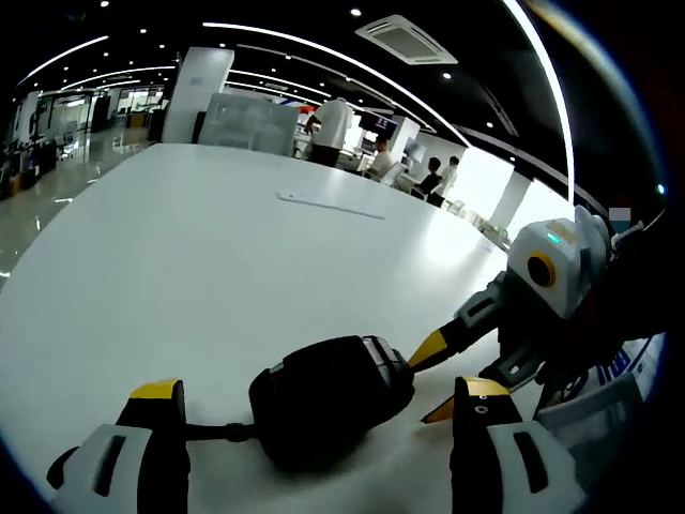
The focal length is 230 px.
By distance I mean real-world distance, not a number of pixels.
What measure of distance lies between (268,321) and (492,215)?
6.068m

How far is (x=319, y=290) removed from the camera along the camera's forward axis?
240mm

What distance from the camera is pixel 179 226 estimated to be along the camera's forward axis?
24.1 centimetres

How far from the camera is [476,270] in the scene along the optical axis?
493 mm

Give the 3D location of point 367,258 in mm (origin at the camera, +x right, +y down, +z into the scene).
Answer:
(53, -19, 332)

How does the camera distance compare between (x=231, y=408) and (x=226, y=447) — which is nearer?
(x=226, y=447)

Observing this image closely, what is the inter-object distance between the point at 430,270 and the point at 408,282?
9.3cm

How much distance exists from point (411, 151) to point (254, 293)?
6.339 meters

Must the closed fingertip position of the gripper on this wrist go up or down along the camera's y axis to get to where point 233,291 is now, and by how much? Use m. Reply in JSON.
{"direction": "up", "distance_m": 0.039}

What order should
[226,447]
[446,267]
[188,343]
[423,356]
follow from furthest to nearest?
[446,267] > [423,356] > [188,343] > [226,447]

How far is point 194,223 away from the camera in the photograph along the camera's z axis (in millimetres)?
257

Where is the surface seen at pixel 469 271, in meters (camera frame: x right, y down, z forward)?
(0.319, 0.000, 0.459)

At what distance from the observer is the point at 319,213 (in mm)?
406

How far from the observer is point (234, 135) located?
0.873 meters

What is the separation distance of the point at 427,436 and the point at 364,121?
5.170 meters

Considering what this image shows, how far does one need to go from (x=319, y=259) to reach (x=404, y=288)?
122 mm

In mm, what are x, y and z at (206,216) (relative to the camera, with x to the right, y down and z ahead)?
(-175, -76, 278)

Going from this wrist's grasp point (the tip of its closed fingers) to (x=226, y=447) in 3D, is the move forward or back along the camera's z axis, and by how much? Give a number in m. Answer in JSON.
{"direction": "back", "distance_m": 0.019}

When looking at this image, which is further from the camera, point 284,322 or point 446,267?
point 446,267

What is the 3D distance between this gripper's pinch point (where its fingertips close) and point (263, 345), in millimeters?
77

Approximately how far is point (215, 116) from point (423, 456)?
129.0cm

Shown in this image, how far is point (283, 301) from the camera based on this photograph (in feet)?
0.692

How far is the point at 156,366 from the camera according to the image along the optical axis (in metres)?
0.115

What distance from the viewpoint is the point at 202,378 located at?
12.6 cm

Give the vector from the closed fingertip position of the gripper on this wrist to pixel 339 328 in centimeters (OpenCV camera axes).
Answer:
(0.4, -0.5, 9.3)

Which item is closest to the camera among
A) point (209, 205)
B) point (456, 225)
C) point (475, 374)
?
point (475, 374)
